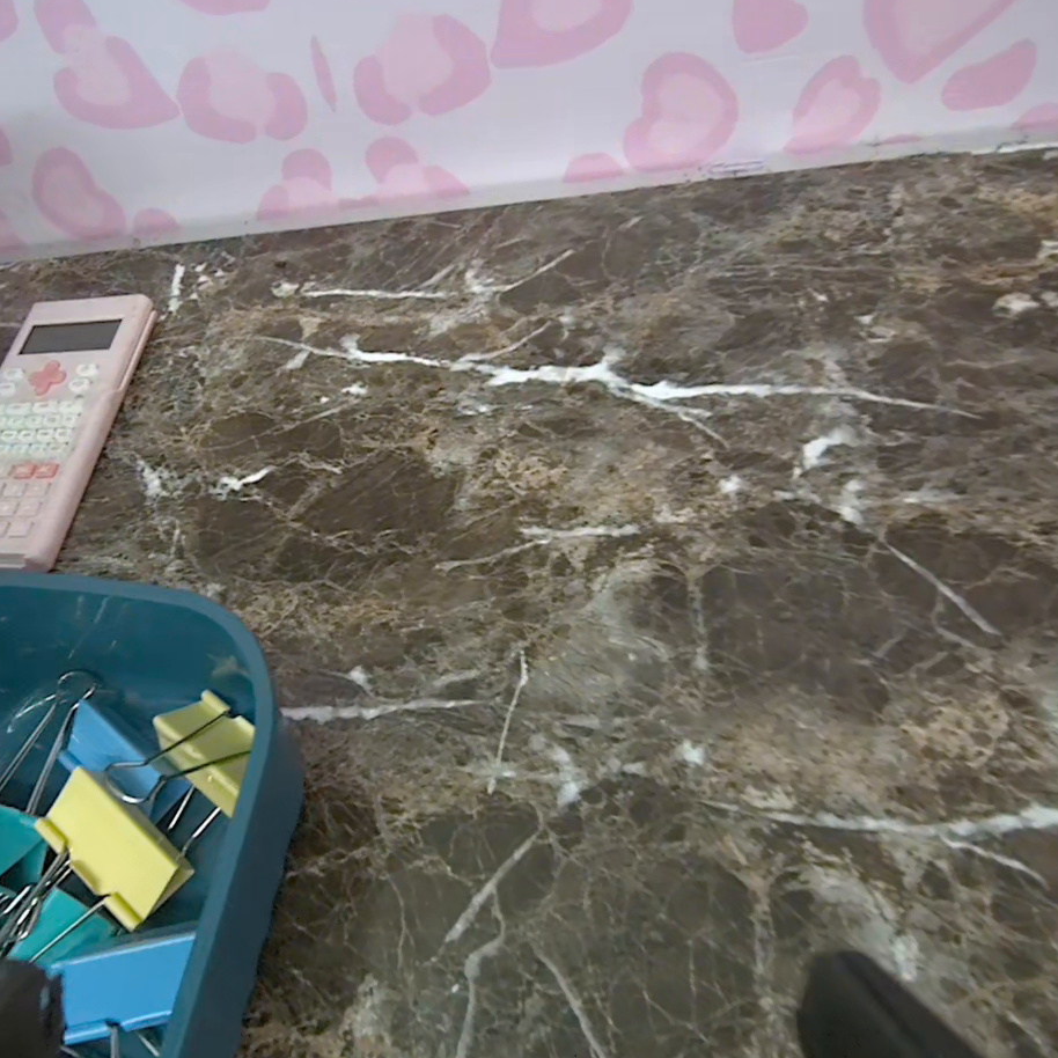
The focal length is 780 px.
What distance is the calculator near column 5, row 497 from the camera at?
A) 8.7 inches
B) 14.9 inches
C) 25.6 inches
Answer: B)
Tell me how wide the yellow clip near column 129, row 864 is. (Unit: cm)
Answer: 2.9 centimetres
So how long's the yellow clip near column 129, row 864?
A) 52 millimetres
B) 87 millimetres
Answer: A)
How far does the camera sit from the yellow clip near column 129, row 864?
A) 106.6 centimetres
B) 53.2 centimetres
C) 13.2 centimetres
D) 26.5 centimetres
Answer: D)
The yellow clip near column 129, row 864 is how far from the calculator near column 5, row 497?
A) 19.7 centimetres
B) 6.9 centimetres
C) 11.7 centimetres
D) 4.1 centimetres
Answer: A)
